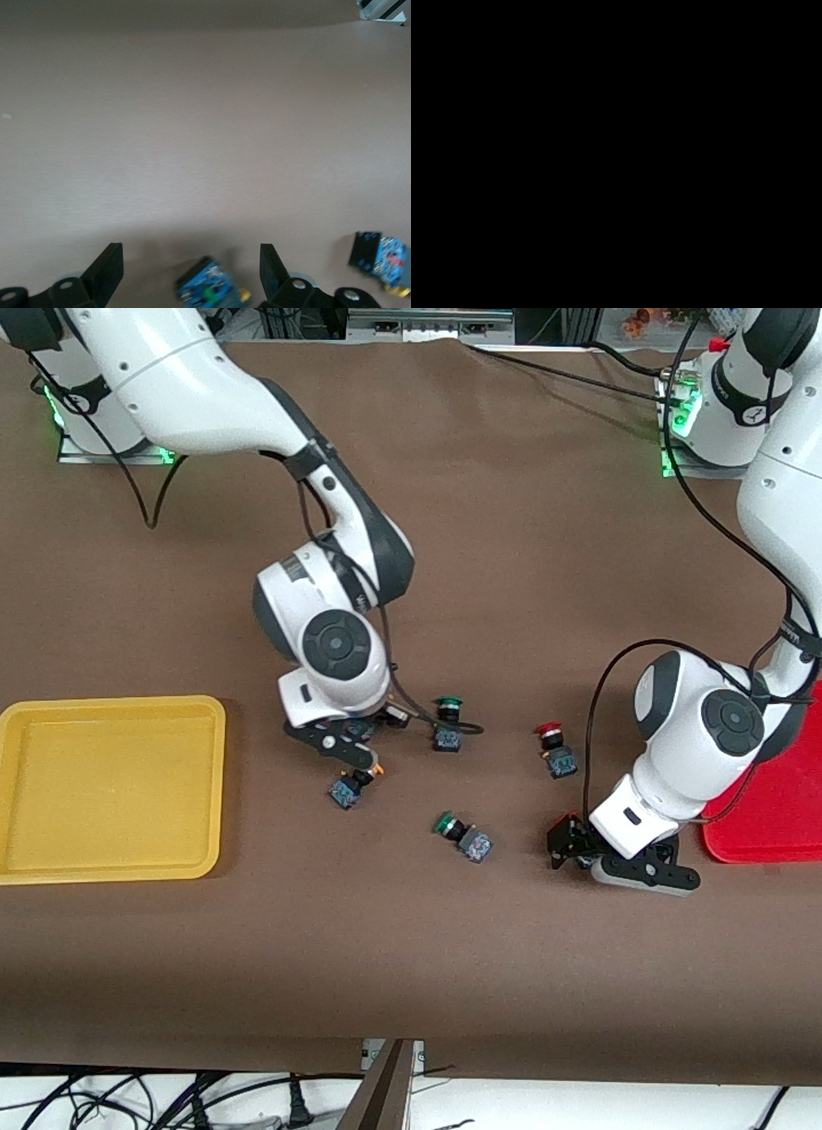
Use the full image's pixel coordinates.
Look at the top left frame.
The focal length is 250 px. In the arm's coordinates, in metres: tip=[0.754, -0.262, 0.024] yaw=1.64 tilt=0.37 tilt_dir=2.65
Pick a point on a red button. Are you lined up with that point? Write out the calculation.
Red button: at (395, 260)
Spot straight below the gripper: (185, 244)
Gap right in the picture ≈ 0.172 m
Gap up in the picture ≈ -0.017 m
Picture right, in the arm's axes = (cos(yaw), sin(yaw)) = (cos(1.64), sin(1.64)) = (-0.069, 0.998)
Picture up, in the arm's axes = (-sin(yaw), cos(yaw)) = (-0.998, -0.069)
Move = gap right × picture right + gap up × picture up = 0.172 × (-0.069, 0.998) + (-0.017) × (-0.998, -0.069) = (0.005, 0.173) m
Target = tip + move = (0.754, -0.262) + (0.005, 0.173) = (0.759, -0.089) m
Length of the move = √(0.005² + 0.173²) = 0.173 m
Lined up (within 0.02 m)? 0.173 ≥ 0.02, so no
